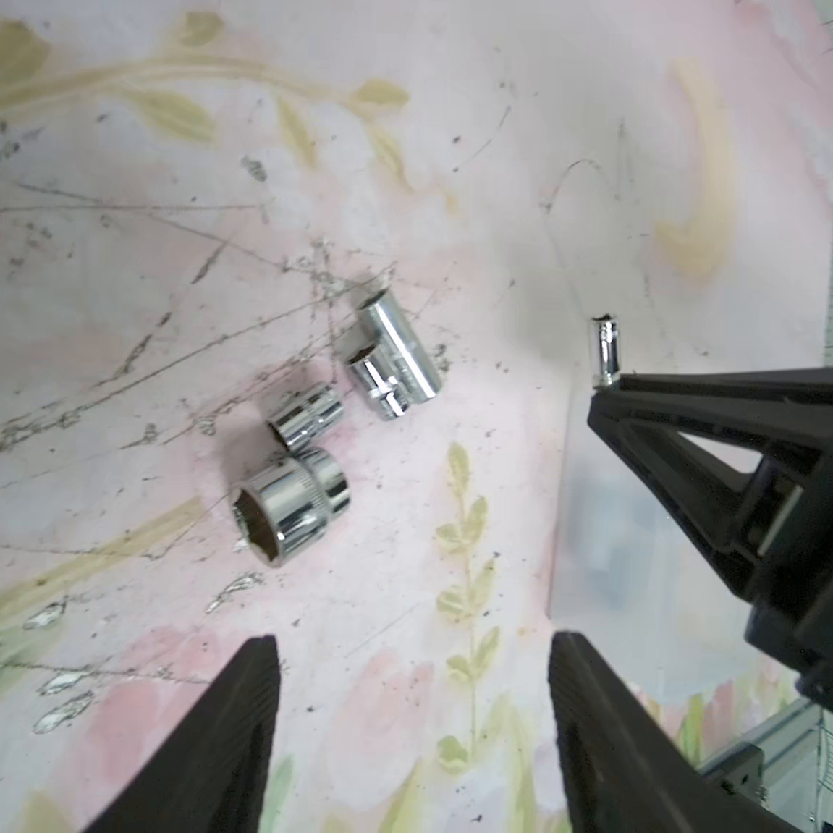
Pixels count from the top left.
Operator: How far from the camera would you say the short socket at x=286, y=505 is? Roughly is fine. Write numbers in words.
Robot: six inches
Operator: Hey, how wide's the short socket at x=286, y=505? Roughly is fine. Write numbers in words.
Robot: one inch
